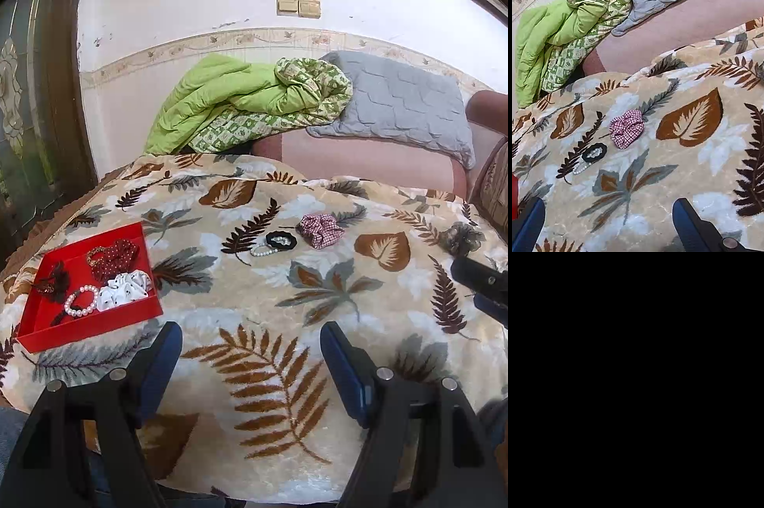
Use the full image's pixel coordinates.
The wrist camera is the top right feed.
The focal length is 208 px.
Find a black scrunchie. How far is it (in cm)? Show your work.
Location: (594, 152)
Endpoints: (583, 160), (605, 145)
Apparent span = sqrt((605 - 583)^2 + (160 - 145)^2) = 27 px
Physical span ≈ 5.8 cm
Depth = focal length * physical span / apparent span = 208 * 5.8 / 27 = 44.7 cm
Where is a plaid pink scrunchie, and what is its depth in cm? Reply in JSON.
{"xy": [626, 128], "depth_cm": 41.2}
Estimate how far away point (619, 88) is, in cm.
56.1
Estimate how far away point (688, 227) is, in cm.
8.8
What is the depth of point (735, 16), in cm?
45.8
